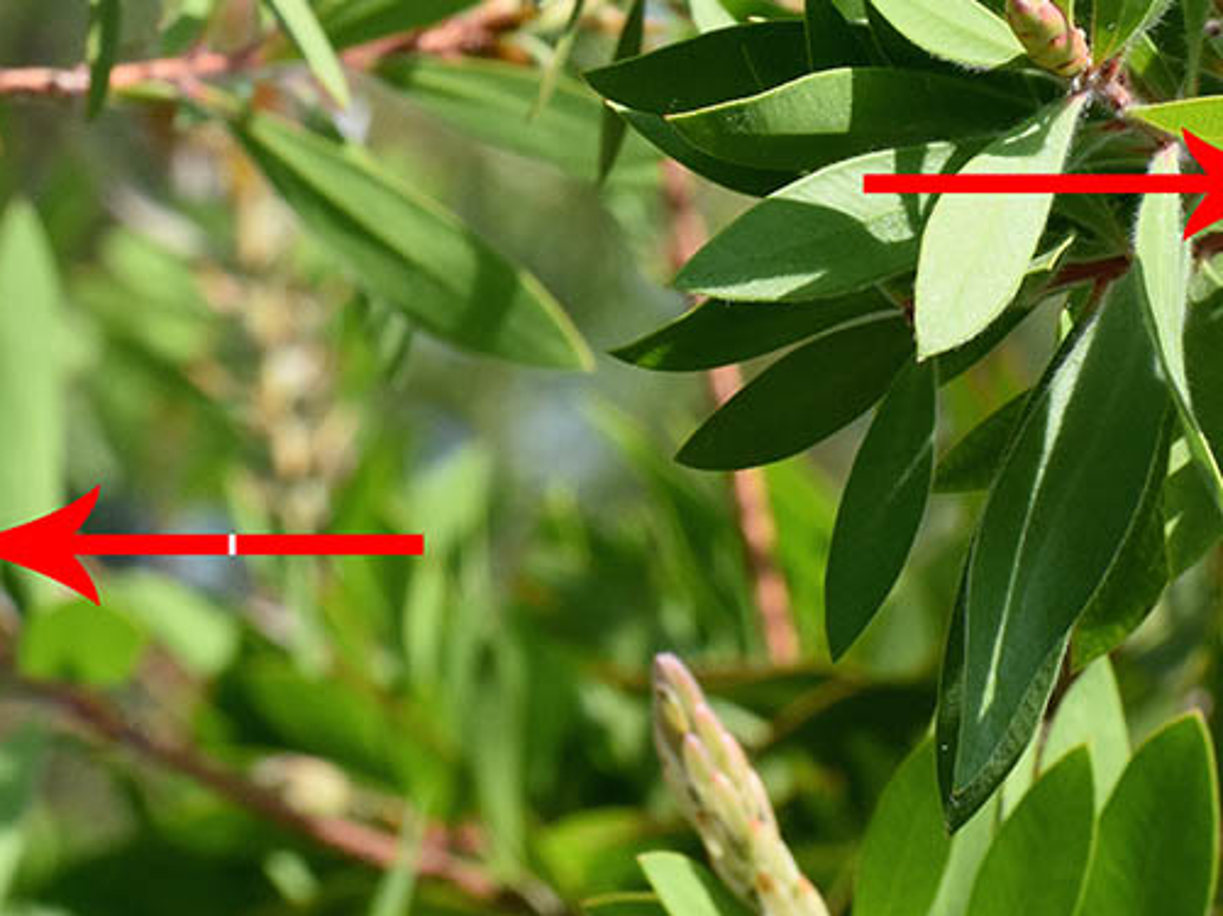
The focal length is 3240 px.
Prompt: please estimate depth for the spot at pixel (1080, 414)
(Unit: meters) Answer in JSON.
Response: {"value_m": 0.335}

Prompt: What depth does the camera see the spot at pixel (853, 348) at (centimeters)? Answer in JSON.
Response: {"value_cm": 35.4}

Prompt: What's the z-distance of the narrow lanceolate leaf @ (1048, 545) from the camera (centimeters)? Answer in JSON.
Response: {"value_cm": 33.2}

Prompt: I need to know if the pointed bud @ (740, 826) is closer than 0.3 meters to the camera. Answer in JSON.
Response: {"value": false}

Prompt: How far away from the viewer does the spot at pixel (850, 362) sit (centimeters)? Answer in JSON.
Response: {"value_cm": 35.3}

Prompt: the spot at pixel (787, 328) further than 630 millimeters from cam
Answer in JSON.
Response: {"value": false}

